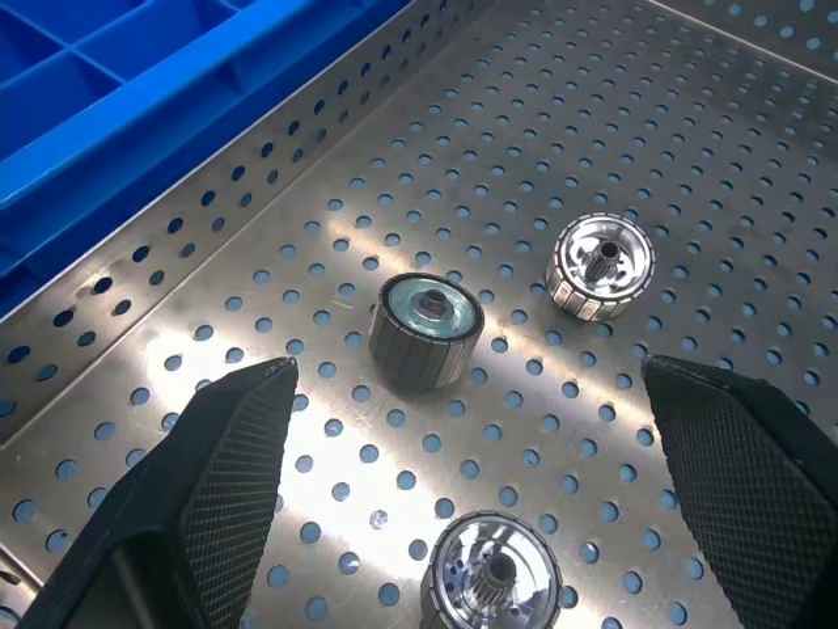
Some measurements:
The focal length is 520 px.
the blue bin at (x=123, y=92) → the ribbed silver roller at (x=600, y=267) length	7 inches
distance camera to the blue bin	7 inches
